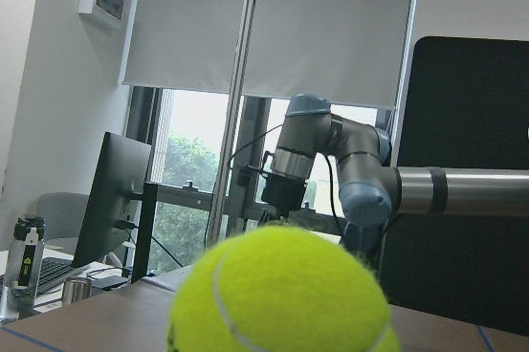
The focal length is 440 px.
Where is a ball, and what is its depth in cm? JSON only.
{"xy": [277, 310], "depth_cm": 14.6}
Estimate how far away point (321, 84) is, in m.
2.539
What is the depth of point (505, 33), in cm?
224.3
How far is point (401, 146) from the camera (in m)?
2.216
